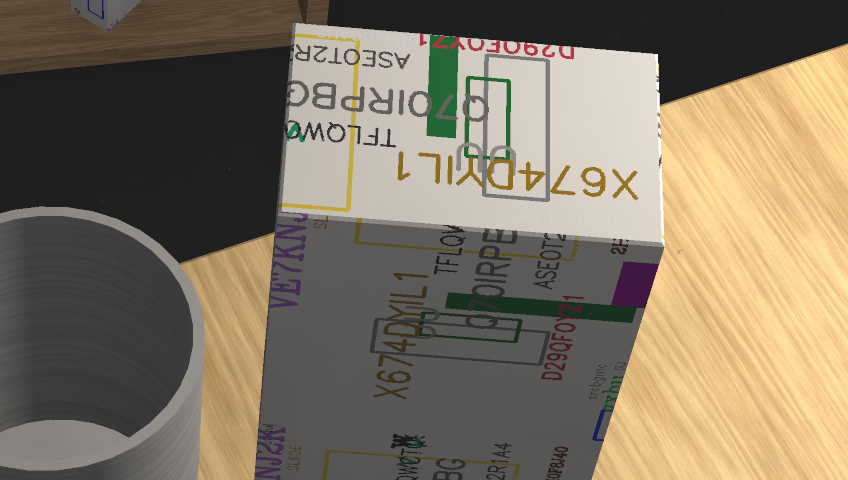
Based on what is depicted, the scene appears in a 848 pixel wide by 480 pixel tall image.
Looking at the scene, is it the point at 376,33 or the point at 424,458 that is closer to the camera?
the point at 376,33

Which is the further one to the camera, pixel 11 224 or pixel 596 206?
pixel 11 224

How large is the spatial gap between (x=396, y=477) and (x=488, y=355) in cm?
7.0

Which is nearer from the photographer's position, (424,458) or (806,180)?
(424,458)

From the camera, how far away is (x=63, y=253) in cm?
67.0

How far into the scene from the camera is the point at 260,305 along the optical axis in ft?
2.549

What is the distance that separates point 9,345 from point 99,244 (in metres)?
0.057

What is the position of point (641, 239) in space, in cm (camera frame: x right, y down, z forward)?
(5.4, 0.0, 60.8)

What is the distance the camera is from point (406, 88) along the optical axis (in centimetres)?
62.8

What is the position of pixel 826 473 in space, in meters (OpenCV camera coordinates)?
(0.124, 0.072, 0.762)

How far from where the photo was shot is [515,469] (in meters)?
0.700

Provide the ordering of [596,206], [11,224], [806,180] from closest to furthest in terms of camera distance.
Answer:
[596,206]
[11,224]
[806,180]

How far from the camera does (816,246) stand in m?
0.812

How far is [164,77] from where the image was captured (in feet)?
6.480

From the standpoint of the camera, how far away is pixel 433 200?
60.9 cm

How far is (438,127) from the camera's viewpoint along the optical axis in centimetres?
62.2

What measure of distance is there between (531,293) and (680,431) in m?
0.155

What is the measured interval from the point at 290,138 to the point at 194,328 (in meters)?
0.060

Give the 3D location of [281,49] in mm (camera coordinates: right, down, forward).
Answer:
(-116, -155, 2004)

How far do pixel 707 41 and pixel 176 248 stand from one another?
48.9 cm

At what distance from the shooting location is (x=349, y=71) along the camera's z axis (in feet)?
2.065

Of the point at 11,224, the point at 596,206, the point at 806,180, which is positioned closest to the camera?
the point at 596,206

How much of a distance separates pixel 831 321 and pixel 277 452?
0.663 feet
